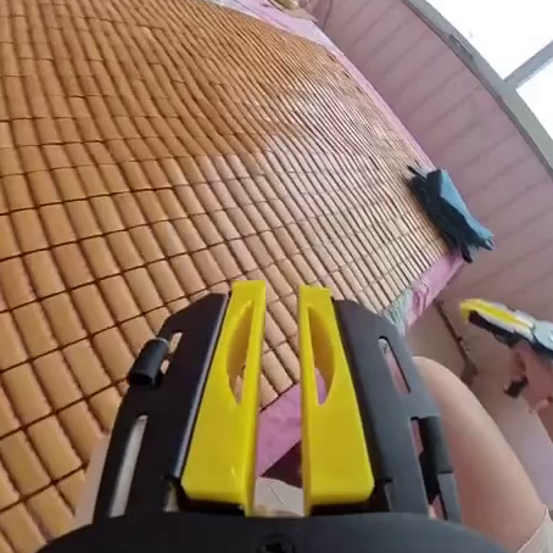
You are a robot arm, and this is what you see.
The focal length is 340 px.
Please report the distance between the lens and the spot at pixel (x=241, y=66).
25.4 inches
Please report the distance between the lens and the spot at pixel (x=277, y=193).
18.9 inches
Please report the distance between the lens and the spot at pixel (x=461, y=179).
65.1 inches
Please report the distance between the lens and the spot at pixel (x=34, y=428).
7.3 inches
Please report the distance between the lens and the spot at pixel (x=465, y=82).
58.3 inches
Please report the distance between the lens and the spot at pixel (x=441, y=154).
66.2 inches
